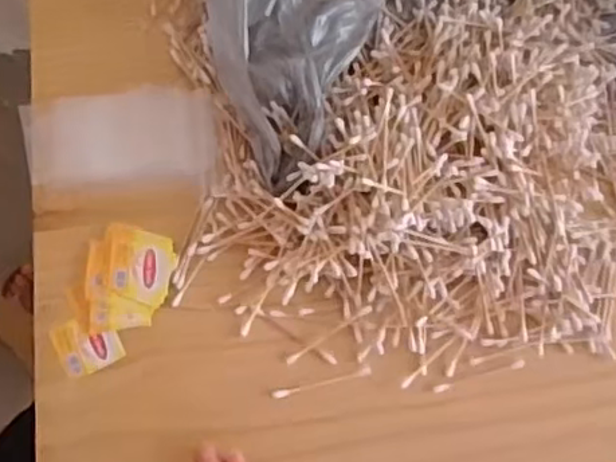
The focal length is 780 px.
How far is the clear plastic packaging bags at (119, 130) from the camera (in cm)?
61.3
